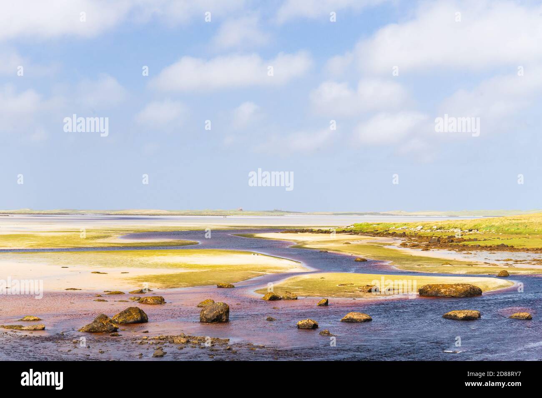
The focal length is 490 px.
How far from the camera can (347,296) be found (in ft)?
94.2

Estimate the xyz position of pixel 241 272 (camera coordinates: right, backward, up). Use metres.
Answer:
(-2.45, -40.62, -6.09)

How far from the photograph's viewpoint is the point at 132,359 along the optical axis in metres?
15.5

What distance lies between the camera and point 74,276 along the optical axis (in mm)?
35625

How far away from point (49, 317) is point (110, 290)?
796 centimetres

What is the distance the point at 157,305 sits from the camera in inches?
996

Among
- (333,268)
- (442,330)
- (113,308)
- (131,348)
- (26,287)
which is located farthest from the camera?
(333,268)

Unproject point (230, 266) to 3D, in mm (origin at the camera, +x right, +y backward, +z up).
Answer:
(-3693, -44312, -6117)

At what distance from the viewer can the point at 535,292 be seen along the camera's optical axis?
29.6 m

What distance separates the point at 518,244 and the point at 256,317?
5420cm

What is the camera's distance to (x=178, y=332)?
19.4 metres

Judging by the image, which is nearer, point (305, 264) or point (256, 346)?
point (256, 346)

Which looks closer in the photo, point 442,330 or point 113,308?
point 442,330

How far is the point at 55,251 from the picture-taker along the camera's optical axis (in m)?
54.8

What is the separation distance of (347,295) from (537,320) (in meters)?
10.2

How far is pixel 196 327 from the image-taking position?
2062 cm

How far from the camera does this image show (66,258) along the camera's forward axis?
47438mm

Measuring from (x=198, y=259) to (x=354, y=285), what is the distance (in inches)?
843

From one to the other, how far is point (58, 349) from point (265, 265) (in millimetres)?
29467

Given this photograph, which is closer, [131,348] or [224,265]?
[131,348]

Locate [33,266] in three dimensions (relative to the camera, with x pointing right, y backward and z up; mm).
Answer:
(-19977, -40969, -5655)

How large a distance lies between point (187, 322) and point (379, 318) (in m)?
8.73

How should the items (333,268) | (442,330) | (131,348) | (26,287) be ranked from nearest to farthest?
(131,348), (442,330), (26,287), (333,268)
